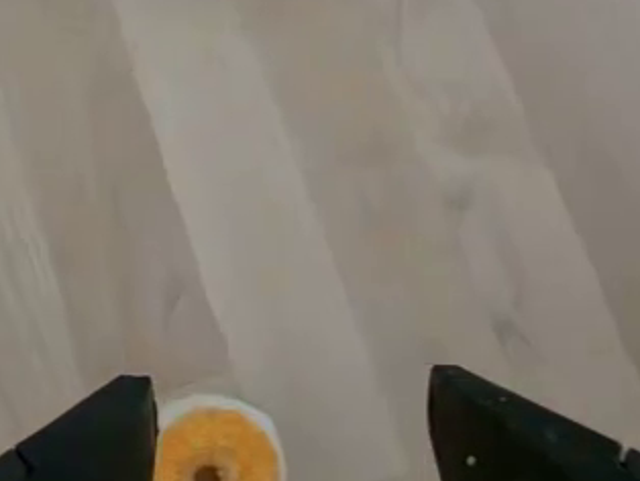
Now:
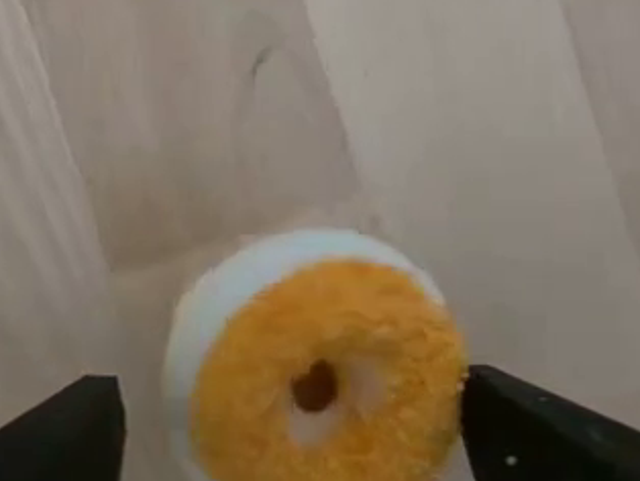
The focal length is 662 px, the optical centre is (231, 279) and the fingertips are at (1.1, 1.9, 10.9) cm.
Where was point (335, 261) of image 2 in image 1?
[213, 409]
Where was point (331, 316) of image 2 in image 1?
[210, 438]
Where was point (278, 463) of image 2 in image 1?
out of view
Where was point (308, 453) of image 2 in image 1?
out of view
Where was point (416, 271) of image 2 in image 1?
[252, 413]
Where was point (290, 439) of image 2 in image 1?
out of view
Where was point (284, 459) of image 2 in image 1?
out of view
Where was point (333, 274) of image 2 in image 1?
[205, 414]
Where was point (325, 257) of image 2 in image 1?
[207, 406]
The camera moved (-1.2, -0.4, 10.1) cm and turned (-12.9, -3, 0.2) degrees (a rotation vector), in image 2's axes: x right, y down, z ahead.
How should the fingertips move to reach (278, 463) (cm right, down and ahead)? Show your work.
In image 1: out of view, so can't triangulate
Estimated depth ≈ 9.6 cm
Right of the camera = (x - centre x) · depth / focal length = (278 - 231) · 9.6 / 662 = 0.7 cm
Down from the camera = (y - centre y) · depth / focal length = (463 - 279) · 9.6 / 662 = 2.7 cm
From the fingertips = (right, down, depth) - fingertips = (0.7, 2.7, 9.6) - (1.1, 1.9, 10.9) = (-0.4, 0.8, -1.3) cm
Between the fingers? yes
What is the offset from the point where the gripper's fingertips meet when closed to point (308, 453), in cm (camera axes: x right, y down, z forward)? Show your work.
In image 1: out of view, so can't triangulate
Estimated depth ≈ 9.7 cm
Right of the camera = (x - centre x) · depth / focal length = (308 - 231) · 9.7 / 662 = 1.1 cm
Down from the camera = (y - centre y) · depth / focal length = (453 - 279) · 9.7 / 662 = 2.5 cm
From the fingertips = (right, down, depth) - fingertips = (1.1, 2.5, 9.7) - (1.1, 1.9, 10.9) = (0.0, 0.6, -1.2) cm
Between the fingers? yes
